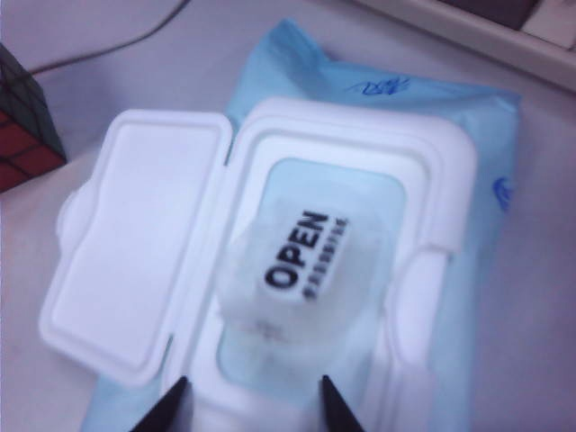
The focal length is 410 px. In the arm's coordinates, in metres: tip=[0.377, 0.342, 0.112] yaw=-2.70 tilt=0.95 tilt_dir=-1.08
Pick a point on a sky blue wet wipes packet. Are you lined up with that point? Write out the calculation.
Sky blue wet wipes packet: at (378, 100)
Spot straight below the gripper: (269, 377)
Error right in the picture ≈ 0.039 m
Error up in the picture ≈ 0.109 m
Picture right, in the arm's axes = (cos(yaw), sin(yaw)) = (cos(-2.70), sin(-2.70)) = (-0.904, -0.427)
Picture up, in the arm's axes = (-sin(yaw), cos(yaw)) = (0.427, -0.904)
Move = error right × picture right + error up × picture up = 0.039 × (-0.904, -0.427) + 0.109 × (0.427, -0.904) = (0.011, -0.115) m
New position = tip + move = (0.377, 0.342) + (0.011, -0.115) = (0.388, 0.227) m
Length of the move = √(0.011² + (-0.115)²) = 0.116 m
Lined up (within 0.02 m)? 0.116 ≥ 0.02, so no
